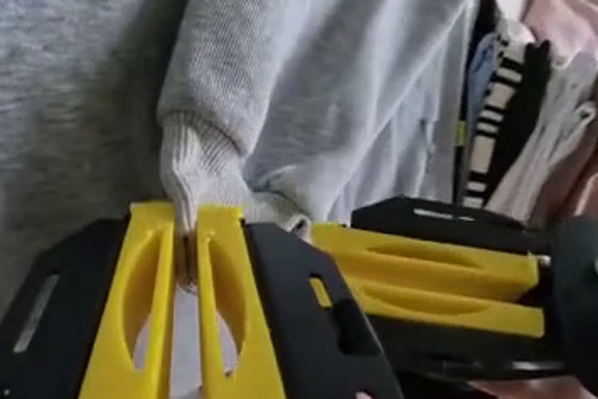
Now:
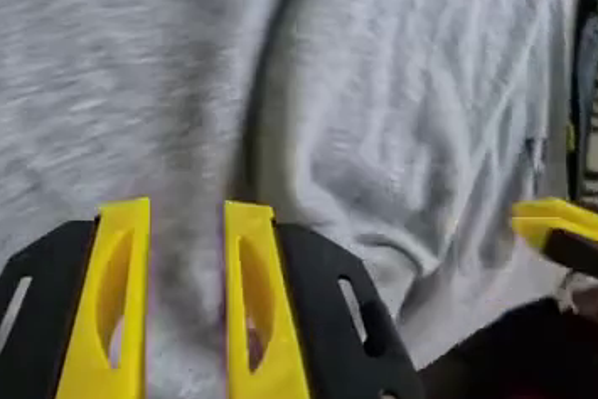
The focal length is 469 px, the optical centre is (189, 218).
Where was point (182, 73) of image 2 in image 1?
out of view
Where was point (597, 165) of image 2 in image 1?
[481, 167]
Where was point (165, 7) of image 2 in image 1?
out of view
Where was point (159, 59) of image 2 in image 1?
out of view
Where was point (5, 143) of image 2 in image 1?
out of view
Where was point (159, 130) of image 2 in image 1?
out of view
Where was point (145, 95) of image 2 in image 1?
out of view
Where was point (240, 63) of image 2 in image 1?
out of view
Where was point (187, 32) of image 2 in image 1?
out of view
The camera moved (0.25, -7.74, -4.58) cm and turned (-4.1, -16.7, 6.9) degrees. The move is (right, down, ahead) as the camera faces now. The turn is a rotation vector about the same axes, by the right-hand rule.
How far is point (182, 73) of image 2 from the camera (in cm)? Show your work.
Match in image 1: out of view, so can't triangulate
Estimated depth ≈ 22.1 cm
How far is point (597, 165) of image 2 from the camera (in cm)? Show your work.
Match in image 1: (481, 167)
Lens distortion: too large to triangulate
Estimated depth ≈ 47.1 cm
